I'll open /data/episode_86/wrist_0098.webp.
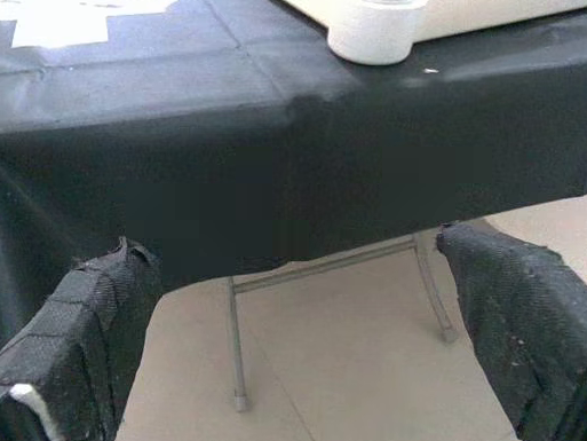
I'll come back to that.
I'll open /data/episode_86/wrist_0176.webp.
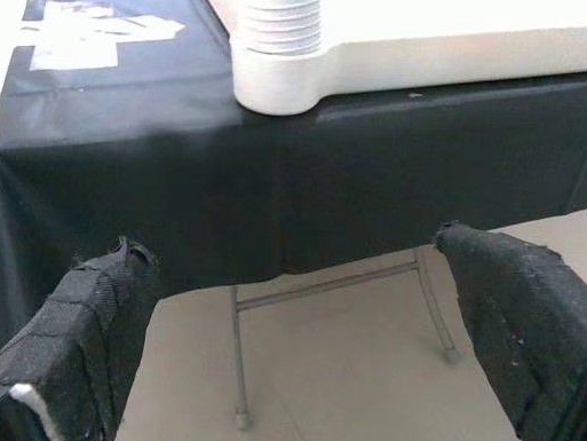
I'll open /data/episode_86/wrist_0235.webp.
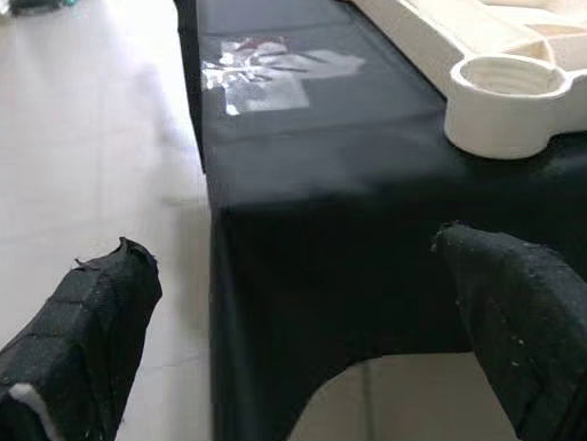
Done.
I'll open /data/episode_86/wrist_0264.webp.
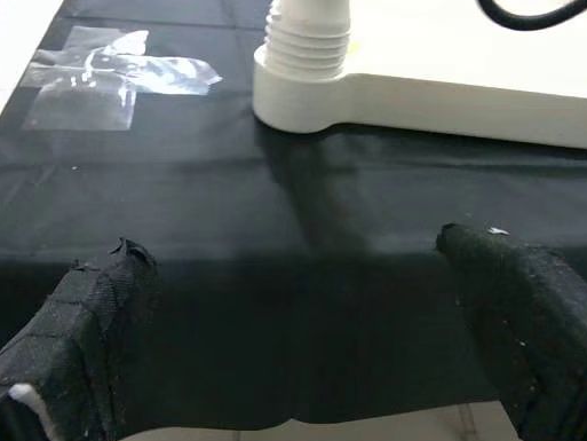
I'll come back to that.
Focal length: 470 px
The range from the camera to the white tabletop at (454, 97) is 299 mm.
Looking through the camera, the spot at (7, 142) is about 240 mm away.
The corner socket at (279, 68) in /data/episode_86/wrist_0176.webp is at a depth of 293 mm.
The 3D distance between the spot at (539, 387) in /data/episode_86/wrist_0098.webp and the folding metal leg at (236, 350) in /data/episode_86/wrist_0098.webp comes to 815 mm.
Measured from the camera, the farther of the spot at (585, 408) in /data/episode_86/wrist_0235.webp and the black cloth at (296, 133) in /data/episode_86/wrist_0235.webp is the black cloth at (296, 133) in /data/episode_86/wrist_0235.webp.
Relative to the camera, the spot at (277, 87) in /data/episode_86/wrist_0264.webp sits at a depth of 279 mm.
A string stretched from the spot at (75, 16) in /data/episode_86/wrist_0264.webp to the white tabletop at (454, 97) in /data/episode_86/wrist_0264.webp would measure 314 mm.
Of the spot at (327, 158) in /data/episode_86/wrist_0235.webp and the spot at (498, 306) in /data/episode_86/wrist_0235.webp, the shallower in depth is the spot at (498, 306) in /data/episode_86/wrist_0235.webp.
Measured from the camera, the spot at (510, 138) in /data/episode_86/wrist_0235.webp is 242 mm away.
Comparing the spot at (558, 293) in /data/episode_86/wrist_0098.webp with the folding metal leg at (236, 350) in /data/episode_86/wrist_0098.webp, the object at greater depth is the folding metal leg at (236, 350) in /data/episode_86/wrist_0098.webp.
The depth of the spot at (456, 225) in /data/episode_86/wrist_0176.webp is 103 mm.
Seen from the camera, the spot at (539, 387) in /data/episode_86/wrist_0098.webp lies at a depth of 72 mm.
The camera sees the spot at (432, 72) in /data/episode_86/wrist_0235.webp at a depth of 332 mm.
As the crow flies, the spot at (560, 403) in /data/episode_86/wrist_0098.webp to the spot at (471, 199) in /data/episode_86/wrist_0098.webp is 320 mm.
